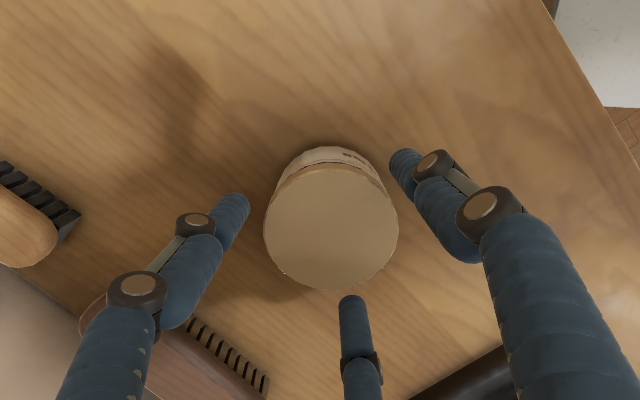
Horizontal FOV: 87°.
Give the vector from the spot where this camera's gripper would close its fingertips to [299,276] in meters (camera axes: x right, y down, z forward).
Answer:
(-0.016, 0.022, 0.013)

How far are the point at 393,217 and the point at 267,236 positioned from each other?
2.51 inches

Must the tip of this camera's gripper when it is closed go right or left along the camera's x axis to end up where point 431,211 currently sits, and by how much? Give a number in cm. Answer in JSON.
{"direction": "right", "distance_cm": 2.8}

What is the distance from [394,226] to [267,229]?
64 millimetres

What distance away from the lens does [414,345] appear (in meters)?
0.265

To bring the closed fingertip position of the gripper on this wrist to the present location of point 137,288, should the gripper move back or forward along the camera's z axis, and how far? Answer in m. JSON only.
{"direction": "back", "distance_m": 0.076}

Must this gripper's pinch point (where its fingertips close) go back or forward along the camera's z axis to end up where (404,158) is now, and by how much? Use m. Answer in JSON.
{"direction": "back", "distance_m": 0.021}

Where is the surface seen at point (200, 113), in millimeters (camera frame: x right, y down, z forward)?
(-71, -52, 201)

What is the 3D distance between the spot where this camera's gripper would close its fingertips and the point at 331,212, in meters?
0.013

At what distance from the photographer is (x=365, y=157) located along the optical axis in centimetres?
20.9

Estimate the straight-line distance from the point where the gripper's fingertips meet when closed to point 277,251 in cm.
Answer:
2.9

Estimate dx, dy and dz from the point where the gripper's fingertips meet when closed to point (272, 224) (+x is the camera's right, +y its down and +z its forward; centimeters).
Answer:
(-2.9, -0.7, 0.2)

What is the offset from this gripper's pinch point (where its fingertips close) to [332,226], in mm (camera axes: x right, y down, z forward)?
(1, -6, 2)

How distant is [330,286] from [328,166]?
0.066m

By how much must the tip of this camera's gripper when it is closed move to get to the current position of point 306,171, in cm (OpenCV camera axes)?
(-1.2, -3.3, -0.5)

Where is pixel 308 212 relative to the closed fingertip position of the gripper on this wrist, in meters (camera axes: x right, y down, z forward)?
(-0.011, -0.013, 0.000)

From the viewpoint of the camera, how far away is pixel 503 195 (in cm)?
7.8

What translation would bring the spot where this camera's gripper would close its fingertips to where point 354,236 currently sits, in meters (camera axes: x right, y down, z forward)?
(0.012, -0.001, 0.004)

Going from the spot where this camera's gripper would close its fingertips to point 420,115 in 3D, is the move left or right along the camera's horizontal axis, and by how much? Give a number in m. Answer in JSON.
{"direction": "right", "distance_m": 0.054}

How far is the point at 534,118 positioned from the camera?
0.655 ft
